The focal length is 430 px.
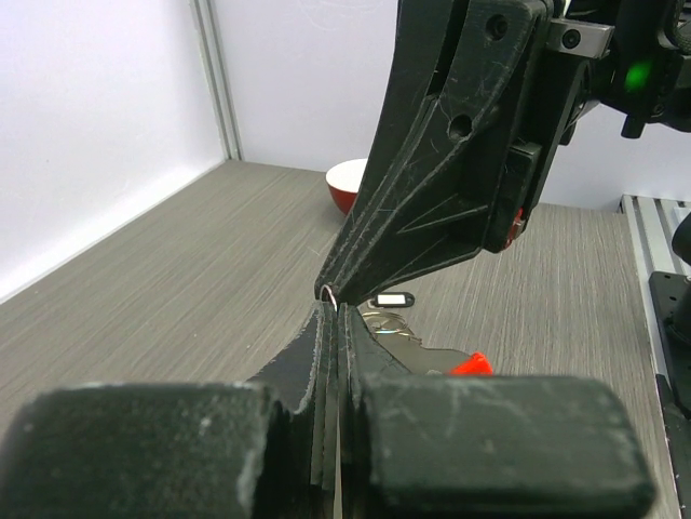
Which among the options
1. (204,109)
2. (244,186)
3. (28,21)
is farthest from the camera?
(204,109)

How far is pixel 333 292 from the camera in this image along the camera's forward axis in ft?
0.506

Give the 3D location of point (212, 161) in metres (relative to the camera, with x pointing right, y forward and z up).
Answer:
(-0.267, 0.841, 0.199)

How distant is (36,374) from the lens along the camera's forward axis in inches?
16.36

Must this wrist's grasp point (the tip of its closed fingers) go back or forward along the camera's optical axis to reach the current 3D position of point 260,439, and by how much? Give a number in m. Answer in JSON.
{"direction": "back", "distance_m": 0.116}

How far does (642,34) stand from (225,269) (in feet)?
1.538

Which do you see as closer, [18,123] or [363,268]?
[363,268]

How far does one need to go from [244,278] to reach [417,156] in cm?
40.7

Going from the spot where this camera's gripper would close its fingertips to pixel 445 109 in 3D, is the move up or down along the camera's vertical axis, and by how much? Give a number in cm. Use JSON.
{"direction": "up", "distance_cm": 7.2}

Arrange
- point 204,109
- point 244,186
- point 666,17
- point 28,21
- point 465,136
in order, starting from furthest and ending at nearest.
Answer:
point 204,109 > point 244,186 > point 28,21 > point 666,17 > point 465,136

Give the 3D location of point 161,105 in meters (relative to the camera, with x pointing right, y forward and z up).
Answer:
(-0.313, 0.711, 0.264)

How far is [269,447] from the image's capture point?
36 mm

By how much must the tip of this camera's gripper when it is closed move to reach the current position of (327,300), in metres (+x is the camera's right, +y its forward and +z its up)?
(-0.003, 0.006, 0.004)

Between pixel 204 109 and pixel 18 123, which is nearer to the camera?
pixel 18 123

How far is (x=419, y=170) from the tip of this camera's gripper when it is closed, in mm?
59

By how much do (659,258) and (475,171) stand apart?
47.9cm

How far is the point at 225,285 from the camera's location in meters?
0.516

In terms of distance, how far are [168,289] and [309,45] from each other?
46.4 centimetres

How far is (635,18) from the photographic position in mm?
203

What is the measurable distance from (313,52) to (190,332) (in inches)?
20.07

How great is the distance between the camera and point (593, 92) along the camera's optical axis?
209 mm

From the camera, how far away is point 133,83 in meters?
0.656

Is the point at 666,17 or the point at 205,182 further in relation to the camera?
the point at 205,182

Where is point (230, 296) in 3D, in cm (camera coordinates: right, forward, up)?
(-13.7, 50.0, -4.1)

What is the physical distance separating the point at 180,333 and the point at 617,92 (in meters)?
0.429

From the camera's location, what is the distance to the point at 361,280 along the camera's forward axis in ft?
0.517

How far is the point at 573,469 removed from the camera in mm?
30
